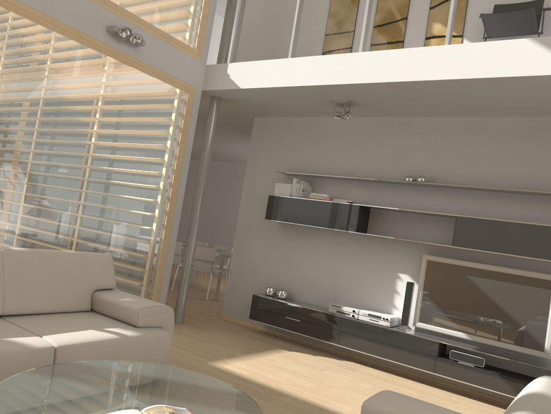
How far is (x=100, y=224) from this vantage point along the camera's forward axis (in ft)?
15.4

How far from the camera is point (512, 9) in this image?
479 centimetres

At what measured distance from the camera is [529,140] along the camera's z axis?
4.65 metres

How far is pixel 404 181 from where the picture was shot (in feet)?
17.0

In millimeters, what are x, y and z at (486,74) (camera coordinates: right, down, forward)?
(1679, -1052, 3887)

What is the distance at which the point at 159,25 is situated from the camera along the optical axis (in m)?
5.03

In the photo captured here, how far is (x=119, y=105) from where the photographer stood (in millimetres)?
4728

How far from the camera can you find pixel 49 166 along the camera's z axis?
13.8 ft

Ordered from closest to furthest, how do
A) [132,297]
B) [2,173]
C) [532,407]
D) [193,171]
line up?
[532,407] < [132,297] < [2,173] < [193,171]

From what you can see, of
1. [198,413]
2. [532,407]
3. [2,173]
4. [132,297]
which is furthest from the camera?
[2,173]

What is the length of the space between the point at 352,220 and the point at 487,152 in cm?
150

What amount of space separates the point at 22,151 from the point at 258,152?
3.07m

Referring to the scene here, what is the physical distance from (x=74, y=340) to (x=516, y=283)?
3753 mm

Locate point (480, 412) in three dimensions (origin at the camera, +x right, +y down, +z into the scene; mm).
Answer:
(1727, 1732, 4117)

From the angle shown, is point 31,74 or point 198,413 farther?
point 31,74

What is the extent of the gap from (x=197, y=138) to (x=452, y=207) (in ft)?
17.4

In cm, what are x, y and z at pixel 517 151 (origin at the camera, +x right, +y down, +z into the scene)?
(233, -54, 470)

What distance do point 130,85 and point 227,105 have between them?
1.58 metres

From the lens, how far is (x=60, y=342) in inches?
110

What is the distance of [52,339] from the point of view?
110 inches

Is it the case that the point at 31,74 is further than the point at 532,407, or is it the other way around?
the point at 31,74

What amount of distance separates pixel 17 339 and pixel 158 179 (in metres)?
2.76
